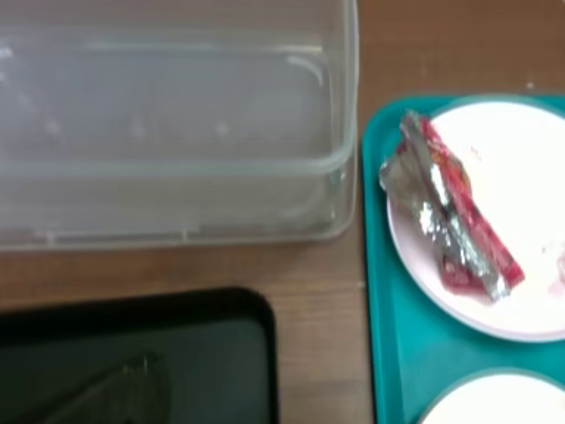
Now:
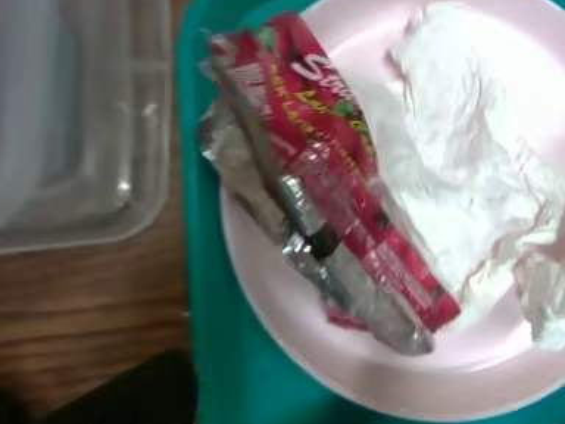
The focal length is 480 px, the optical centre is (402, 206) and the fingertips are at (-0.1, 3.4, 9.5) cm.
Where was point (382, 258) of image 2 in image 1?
[479, 231]
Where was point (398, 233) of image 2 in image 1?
[485, 222]
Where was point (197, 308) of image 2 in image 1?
[372, 276]
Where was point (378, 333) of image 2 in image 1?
[479, 276]
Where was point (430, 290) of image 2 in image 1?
[506, 257]
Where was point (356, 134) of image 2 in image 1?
[460, 172]
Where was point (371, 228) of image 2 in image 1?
[471, 215]
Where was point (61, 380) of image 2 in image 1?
[291, 318]
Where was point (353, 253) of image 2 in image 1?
[465, 224]
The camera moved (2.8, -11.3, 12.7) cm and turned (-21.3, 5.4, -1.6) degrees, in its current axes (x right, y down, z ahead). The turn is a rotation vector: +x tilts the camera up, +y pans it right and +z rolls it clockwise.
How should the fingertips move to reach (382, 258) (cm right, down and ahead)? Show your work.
Match in image 1: (479, 231)
Lens distortion: small
Without the rotation = (479, 231) rotated by (21.3, -5.4, 1.6) degrees = (437, 49)
Shift in y = 49 - 258 = -209 px
Pixels from centre = 49 - 206 = -157 px
Depth = (focal length × move down - pixels from centre × move ahead) / shift = (480 × (-11.3) - (-157) × 12.7) / (-209) = (-5424 - (-1993.9)) / (-209) = -3430.1 / (-209) = 16.4 cm
Right of the camera = (x - centre x) × depth / focal length = (382 - 402) × 16.4 / 480 = -0.7 cm
Down from the camera = (y - centre y) × depth / focal length = (258 - 206) × 16.4 / 480 = 1.8 cm
Offset = (right, down, depth) - fingertips = (-0.7, 1.8, 16.4) - (-0.1, 3.4, 9.5) = (-0.6, -1.6, 6.9) cm
Would closing now pinch that exact spot? no
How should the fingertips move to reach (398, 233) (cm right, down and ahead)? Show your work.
Match in image 1: (485, 222)
Lens distortion: small
Without the rotation = (485, 222) rotated by (21.3, -5.4, 1.6) degrees = (444, 40)
Shift in y = 40 - 233 = -193 px
Pixels from centre = 40 - 206 = -166 px
Depth = (focal length × move down - pixels from centre × move ahead) / shift = (480 × (-11.3) - (-166) × 12.7) / (-193) = (-5424 - (-2108.2)) / (-193) = -3315.8 / (-193) = 17.2 cm
Right of the camera = (x - centre x) × depth / focal length = (398 - 402) × 17.2 / 480 = -0.1 cm
Down from the camera = (y - centre y) × depth / focal length = (233 - 206) × 17.2 / 480 = 1.0 cm
Offset = (right, down, depth) - fingertips = (-0.1, 1.0, 17.2) - (-0.1, 3.4, 9.5) = (0.0, -2.4, 7.7) cm
Would closing now pinch that exact spot? no
